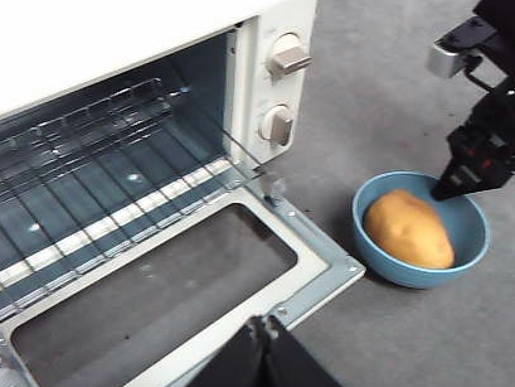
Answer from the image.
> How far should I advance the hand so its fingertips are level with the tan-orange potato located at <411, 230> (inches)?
14.0 in
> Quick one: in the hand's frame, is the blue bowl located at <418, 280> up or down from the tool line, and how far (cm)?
15.1 cm down
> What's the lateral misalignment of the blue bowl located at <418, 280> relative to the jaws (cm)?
13.3 cm to the right
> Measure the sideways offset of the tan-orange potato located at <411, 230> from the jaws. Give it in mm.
128 mm to the right
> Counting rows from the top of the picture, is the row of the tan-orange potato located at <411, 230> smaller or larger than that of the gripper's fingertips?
Smaller
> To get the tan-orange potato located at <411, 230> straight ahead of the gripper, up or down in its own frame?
Down
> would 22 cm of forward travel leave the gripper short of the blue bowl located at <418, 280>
Yep
